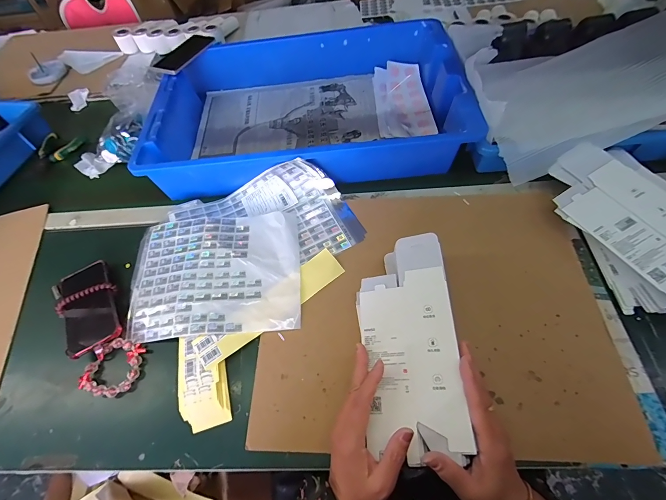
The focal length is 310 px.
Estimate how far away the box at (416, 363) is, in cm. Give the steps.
Edge pixels: (419, 234), (462, 467)
Real span parallel to the image plane ≈ 30.8 cm
Span in pixels = √((462 - 419)² + (467 - 234)²) = 237 px
Distance = focal length · real span / span in pixels = 310 · 30.8 / 237 = 40.3 cm
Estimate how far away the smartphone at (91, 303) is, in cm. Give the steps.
Edge pixels: (78, 270), (97, 346)
Real span parallel to the image plane ≈ 13.0 cm
Span in pixels = √((97 - 78)² + (346 - 270)²) = 78 px
Distance = focal length · real span / span in pixels = 310 · 13.0 / 78 = 51.7 cm
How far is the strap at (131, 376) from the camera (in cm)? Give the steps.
Edge pixels: (126, 339), (96, 396)
Real span parallel to the image plane ≈ 9.8 cm
Span in pixels = √((126 - 96)² + (396 - 339)²) = 64 px
Distance = focal length · real span / span in pixels = 310 · 9.8 / 64 = 47.5 cm
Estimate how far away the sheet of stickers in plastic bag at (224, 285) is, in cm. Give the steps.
Edge pixels: (131, 284), (300, 268)
Real span parallel to the image plane ≈ 29.0 cm
Span in pixels = √((300 - 131)² + (284 - 268)²) = 170 px
Distance = focal length · real span / span in pixels = 310 · 29.0 / 170 = 52.9 cm
